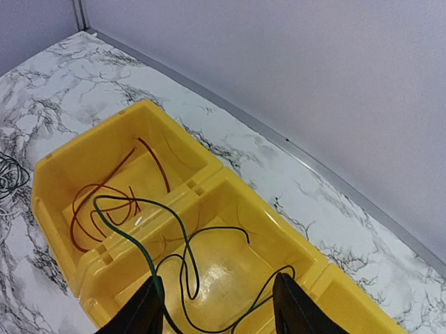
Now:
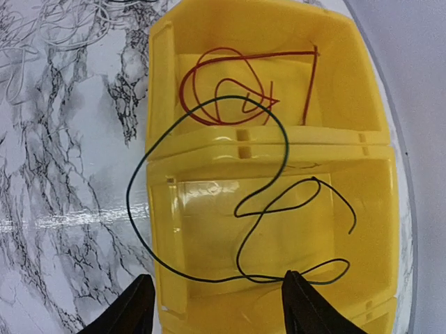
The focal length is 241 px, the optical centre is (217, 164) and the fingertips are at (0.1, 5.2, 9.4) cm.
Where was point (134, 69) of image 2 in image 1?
[41, 240]
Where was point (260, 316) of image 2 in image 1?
out of view
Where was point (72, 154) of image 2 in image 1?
[38, 321]
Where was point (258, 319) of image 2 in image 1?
out of view
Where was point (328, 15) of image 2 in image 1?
[125, 113]
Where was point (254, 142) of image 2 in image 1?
[110, 249]
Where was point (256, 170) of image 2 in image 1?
[139, 261]
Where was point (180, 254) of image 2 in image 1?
out of view
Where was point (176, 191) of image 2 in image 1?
[100, 306]
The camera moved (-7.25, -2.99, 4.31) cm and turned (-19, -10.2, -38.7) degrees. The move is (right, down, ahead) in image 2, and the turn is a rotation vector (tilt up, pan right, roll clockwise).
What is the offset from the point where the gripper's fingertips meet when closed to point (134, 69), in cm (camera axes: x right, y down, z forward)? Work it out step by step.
In image 1: (41, 240)
Lens distortion: too large to triangulate
Depth ≈ 20.2 cm
Right of the camera ≈ -7.7 cm
Down from the camera ≈ -8.8 cm
Offset = (right, down, depth) - fingertips = (-7.7, -8.8, 20.2) - (0.1, 5.2, 9.4) = (-7.8, -14.0, 10.8) cm
Would closing now pinch that exact spot? no
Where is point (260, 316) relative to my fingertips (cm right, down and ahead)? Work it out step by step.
In image 1: out of view, so can't triangulate
Depth ≈ 14.6 cm
Right of the camera ≈ 3.1 cm
Down from the camera ≈ 10.8 cm
Offset = (right, down, depth) - fingertips = (3.1, 10.8, 14.6) - (0.1, 5.2, 9.4) = (3.0, 5.6, 5.2) cm
Would closing now pinch that exact spot? no
